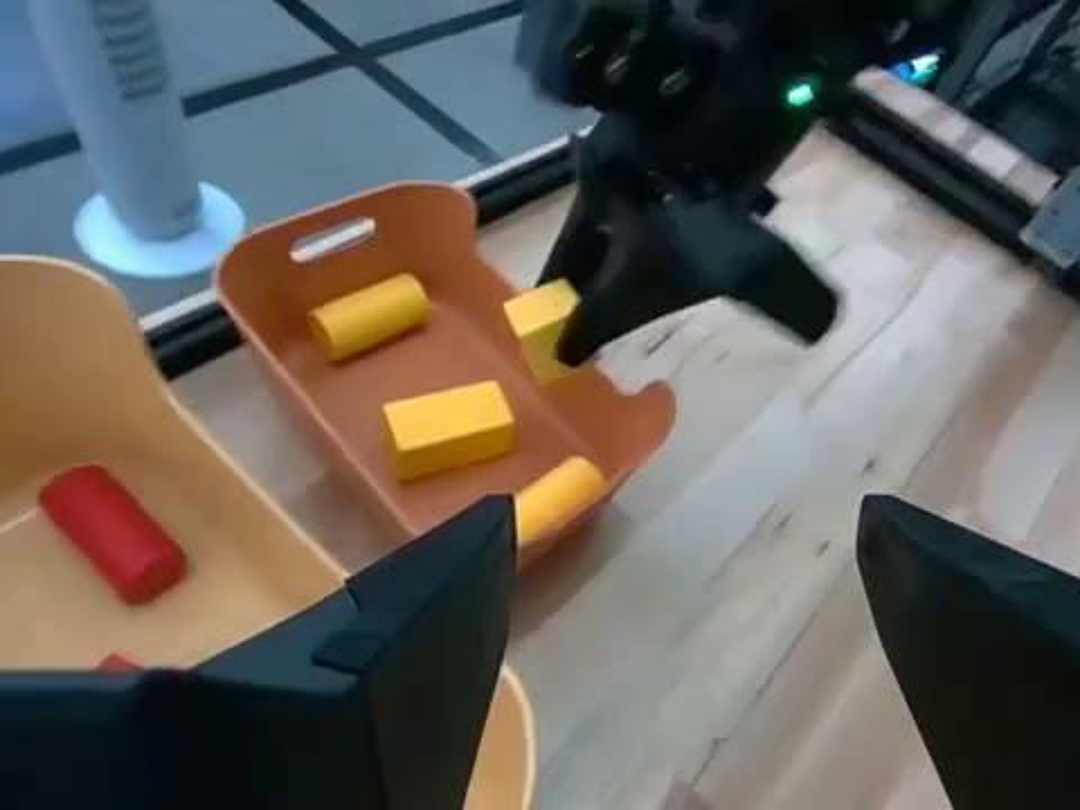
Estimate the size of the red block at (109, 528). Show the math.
Actual size ≈ 6.5 cm
Opposite edges: (61, 474), (165, 590)
Apparent size = √((165 - 61)² + (590 - 474)²) = 156 px
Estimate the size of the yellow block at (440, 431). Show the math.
Actual size ≈ 6.0 cm
Opposite edges: (392, 442), (511, 416)
Apparent size = √((511 - 392)² + (442 - 416)²) = 122 px
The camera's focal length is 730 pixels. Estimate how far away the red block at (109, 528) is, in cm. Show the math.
Depth = focal length × actual size / apparent size = 730 × 6.5 / 156 = 30.4 cm
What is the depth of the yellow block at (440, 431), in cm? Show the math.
Depth = focal length × actual size / apparent size = 730 × 6.0 / 122 = 35.9 cm
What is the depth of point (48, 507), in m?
0.30
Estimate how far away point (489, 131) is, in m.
1.98
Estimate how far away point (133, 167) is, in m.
1.31
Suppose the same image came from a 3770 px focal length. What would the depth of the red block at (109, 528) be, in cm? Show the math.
Depth = focal length × actual size / apparent size = 3770 × 6.5 / 156 = 157.1 cm
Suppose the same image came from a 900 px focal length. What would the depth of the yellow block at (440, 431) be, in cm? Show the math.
Depth = focal length × actual size / apparent size = 900 × 6.0 / 122 = 44.3 cm
